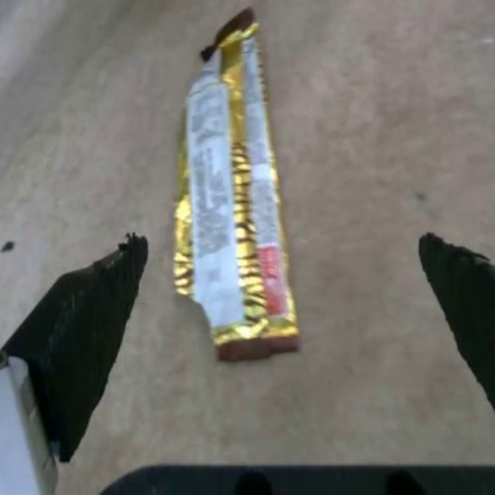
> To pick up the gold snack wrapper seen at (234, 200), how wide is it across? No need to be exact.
The gold snack wrapper seen at (234, 200) measures 7 cm across.
